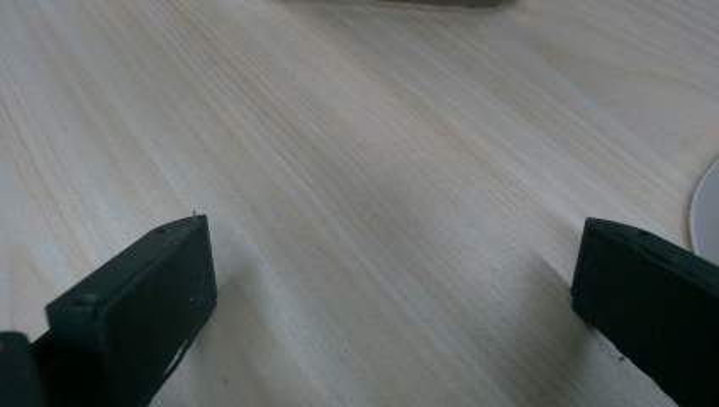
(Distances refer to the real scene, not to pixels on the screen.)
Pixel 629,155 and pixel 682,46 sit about 0.060 m from each other.
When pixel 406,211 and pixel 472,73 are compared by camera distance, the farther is pixel 472,73.
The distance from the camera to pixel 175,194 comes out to 0.111 m.
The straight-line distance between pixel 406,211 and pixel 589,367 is 0.060 m.
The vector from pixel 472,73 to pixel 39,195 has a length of 0.147 m.
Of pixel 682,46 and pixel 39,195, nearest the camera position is pixel 39,195.
